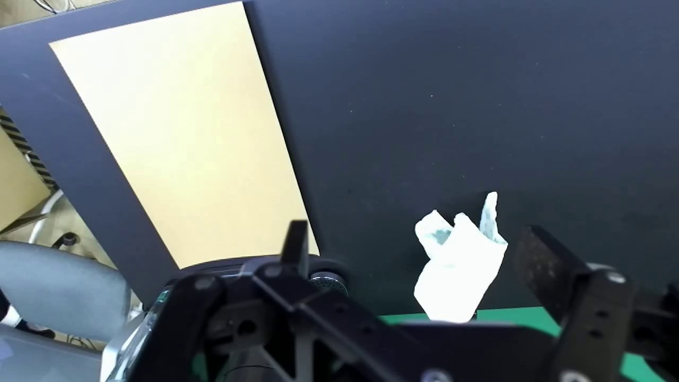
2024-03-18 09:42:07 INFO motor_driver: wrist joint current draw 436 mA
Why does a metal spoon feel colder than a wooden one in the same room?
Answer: Metal conducts heat away from the skin faster than wood does.
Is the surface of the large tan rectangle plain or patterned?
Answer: Plain
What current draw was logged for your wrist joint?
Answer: 436 mA
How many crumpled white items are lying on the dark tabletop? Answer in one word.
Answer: One
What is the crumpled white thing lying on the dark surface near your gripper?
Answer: It looks like a crumpled piece of tissue or thin cloth.
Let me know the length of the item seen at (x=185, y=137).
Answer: That's around 450 millimeters.
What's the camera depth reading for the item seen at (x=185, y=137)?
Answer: Somewhere near 639 millimeters.
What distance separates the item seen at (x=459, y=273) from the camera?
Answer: It's roughly 563 millimeters from the lens.
